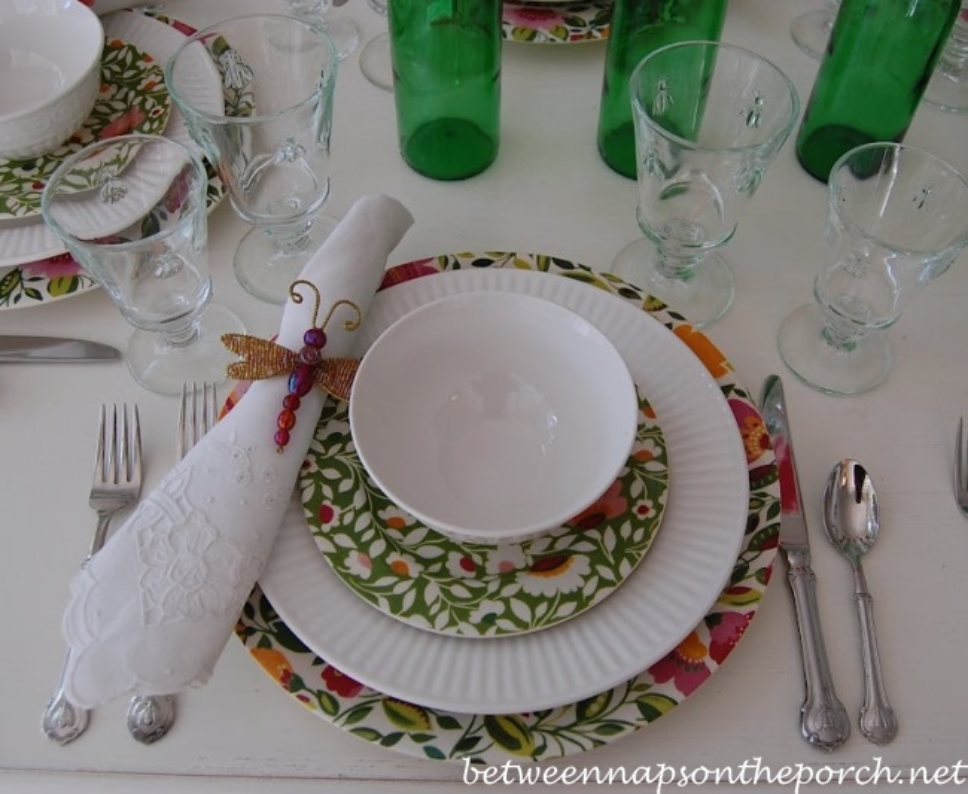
> Checking: how far is the white dinner plate at pixel (594, 632) from the surface at (715, 489)?
(A) 12 cm (B) 7 cm
(A)
> Report the depth value at the folded white napkin.
(A) 78 cm (B) 156 cm (C) 39 cm
(A)
> How far does the camera sit from the white dinner plate at pixel (594, 632)?
(A) 76 cm (B) 35 cm
(A)
> Find the depth of the silver knife at pixel (801, 584).
(A) 81 cm (B) 130 cm
(A)
> the floral charger plate at pixel (584, 712) further from lens than the surface at (370, 280)
(A) No (B) Yes
(A)
